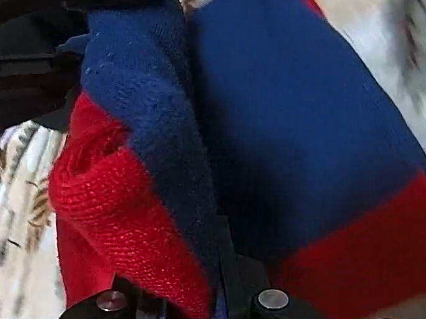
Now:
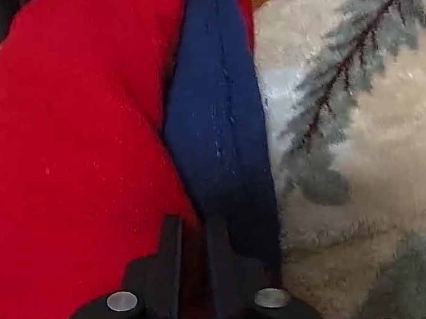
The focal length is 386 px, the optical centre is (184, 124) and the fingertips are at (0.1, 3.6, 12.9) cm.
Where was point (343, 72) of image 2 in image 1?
out of view
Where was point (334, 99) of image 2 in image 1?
[416, 19]
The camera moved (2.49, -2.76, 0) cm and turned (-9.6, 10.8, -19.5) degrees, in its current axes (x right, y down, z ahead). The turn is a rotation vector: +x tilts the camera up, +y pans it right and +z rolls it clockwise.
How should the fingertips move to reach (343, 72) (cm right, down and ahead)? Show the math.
Match in image 1: out of view, so can't triangulate
Estimated depth ≈ 15.6 cm
Right of the camera ≈ 6.9 cm
Down from the camera ≈ -2.3 cm
From the fingertips = (right, down, depth) − fingertips = (6.9, -2.3, 15.6) − (0.1, 3.6, 12.9) = (6.8, -5.9, 2.7) cm
If I closed now, would that point be between the fingertips? no
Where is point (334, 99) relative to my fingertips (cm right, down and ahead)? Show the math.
Match in image 1: (416, 19)
Lens distortion: significant, but it mostly cancels in the depth
With the camera's turn undone = (416, 19) rotated by (9.6, -10.8, 19.5) degrees = (364, 30)
Shift in y = 30 − 99 = -69 px
Pixels from centre = 30 − 124 = -94 px
Depth = (focal length × move down − pixels from centre × move ahead) ÷ shift = (386 × (-2.76) − (-94) × 0) ÷ (-69) = (-1065.36 − 0) ÷ (-69) = -1065.36 ÷ (-69) = 15.4 cm
Right of the camera ≈ 6.4 cm
Down from the camera ≈ -1.1 cm
From the fingertips = (right, down, depth) − fingertips = (6.4, -1.1, 15.4) − (0.1, 3.6, 12.9) = (6.3, -4.7, 2.5) cm
If I closed now, would that point be between the fingertips? no
